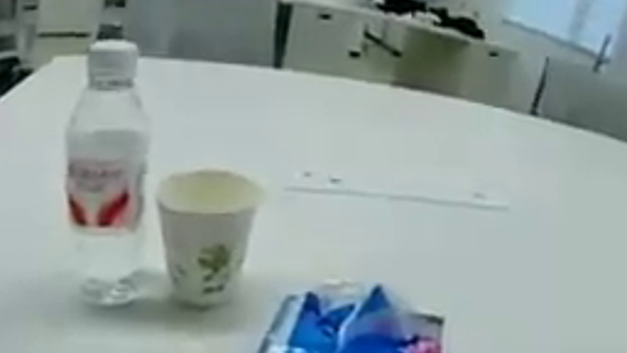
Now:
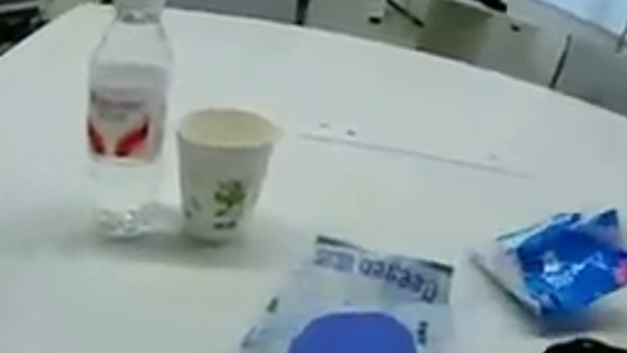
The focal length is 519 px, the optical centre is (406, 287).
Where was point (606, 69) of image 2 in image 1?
[585, 89]
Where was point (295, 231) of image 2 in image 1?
[284, 288]
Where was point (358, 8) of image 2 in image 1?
[336, 43]
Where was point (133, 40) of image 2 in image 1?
[107, 107]
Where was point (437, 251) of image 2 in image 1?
[427, 300]
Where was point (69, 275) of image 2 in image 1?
[60, 347]
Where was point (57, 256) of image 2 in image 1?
[47, 327]
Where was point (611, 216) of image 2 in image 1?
moved
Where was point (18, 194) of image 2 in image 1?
[4, 263]
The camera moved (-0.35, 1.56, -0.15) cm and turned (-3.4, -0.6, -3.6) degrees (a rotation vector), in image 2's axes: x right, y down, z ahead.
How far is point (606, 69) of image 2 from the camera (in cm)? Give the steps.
Same point in image 1: (585, 89)
Lens distortion: too large to triangulate
Depth by eye: about 161.1 cm
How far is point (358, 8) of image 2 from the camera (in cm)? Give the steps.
Same point in image 1: (336, 43)
Lens distortion: too large to triangulate
Depth by eye: about 291.5 cm
